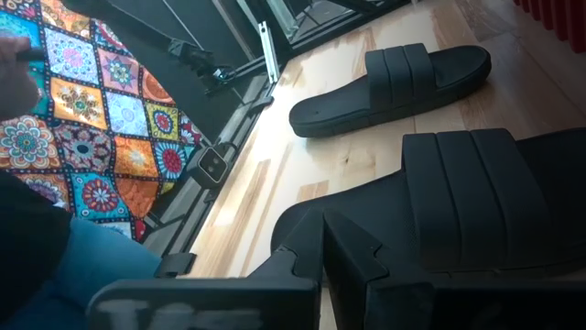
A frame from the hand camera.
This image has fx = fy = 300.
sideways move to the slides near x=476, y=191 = 9 centimetres right
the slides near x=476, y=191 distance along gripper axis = 6 centimetres
